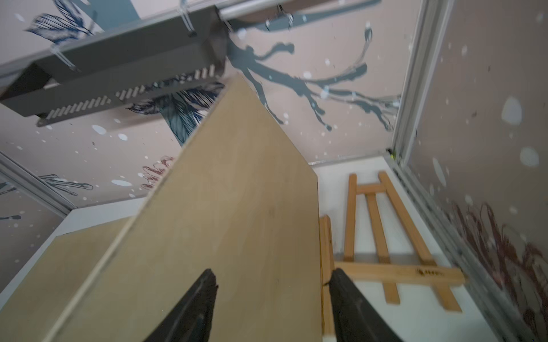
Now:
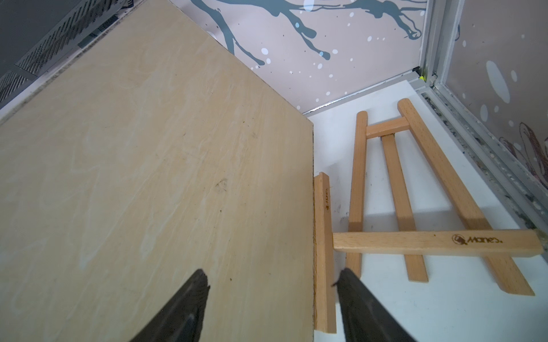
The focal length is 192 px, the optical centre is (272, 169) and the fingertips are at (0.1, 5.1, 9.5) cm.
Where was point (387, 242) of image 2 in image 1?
[371, 270]
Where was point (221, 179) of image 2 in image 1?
[272, 208]
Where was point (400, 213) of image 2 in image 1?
[380, 252]
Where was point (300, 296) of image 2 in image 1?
[314, 306]
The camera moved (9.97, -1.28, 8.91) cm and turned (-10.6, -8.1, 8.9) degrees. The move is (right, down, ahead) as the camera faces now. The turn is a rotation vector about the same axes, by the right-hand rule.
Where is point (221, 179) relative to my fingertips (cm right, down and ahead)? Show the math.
In image 1: (272, 208)
Lens distortion: small
Without the rotation = (272, 208) rotated by (10.6, 8.1, -8.9) degrees = (302, 170)
Disparity in x = 302 - 221 = 81 px
Pixels from centre = 302 - 272 = 30 px
Depth = (focal length * move right - pixels from centre * move ahead) / disparity = (192 * 9.97 - 30 * 8.91) / 81 = (1914.24 - 267.3) / 81 = 1646.94 / 81 = 20.3 cm
Right of the camera = (x - centre x) * depth / focal length = (221 - 272) * 20.3 / 192 = -5.4 cm
Down from the camera = (y - centre y) * depth / focal length = (179 - 169) * 20.3 / 192 = 1.1 cm
Offset = (right, down, depth) - fingertips = (-5.4, 1.1, 20.3) - (0.1, 5.1, 9.5) = (-5.5, -4.0, 10.8) cm
If I closed now, would that point be between the fingertips? no
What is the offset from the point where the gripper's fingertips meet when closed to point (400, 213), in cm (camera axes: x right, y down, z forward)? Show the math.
In image 1: (380, 252)
Lens distortion: small
Without the rotation = (380, 252) rotated by (10.6, 8.1, -8.9) degrees = (421, 198)
Disparity in x = 421 - 400 = 21 px
Pixels from centre = 421 - 272 = 149 px
Depth = (focal length * move right - pixels from centre * move ahead) / disparity = (192 * 9.97 - 149 * 8.91) / 21 = (1914.24 - 1327.59) / 21 = 586.65 / 21 = 27.9 cm
Right of the camera ~ 18.7 cm
Down from the camera ~ 6.0 cm
Offset = (right, down, depth) - fingertips = (18.7, 6.0, 27.9) - (0.1, 5.1, 9.5) = (18.6, 0.9, 18.4) cm
If I closed now, would that point be between the fingertips? no
